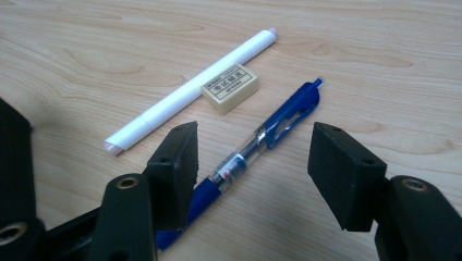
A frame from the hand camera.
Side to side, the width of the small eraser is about 2.3 cm.
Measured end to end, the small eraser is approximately 3.3 cm.
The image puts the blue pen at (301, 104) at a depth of 13.9 cm.
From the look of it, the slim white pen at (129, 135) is 14.5 cm from the camera.
